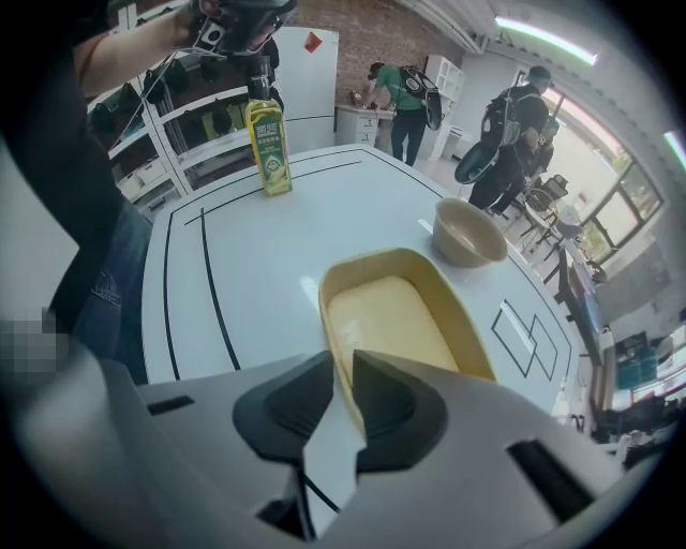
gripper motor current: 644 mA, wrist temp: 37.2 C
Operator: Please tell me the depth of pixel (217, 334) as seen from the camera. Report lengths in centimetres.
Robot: Approximately 13.7 cm.
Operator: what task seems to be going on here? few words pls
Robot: Handling items on a tabletop with grippers
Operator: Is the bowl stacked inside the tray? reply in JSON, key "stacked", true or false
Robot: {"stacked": false}
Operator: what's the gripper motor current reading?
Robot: 644 mA
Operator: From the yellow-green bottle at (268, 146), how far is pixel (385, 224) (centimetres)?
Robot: Approximately 20.6 cm.
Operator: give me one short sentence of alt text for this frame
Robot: Fisheye view past a gripper's dark jaws to a white table with a tray, a bowl and a bottle.
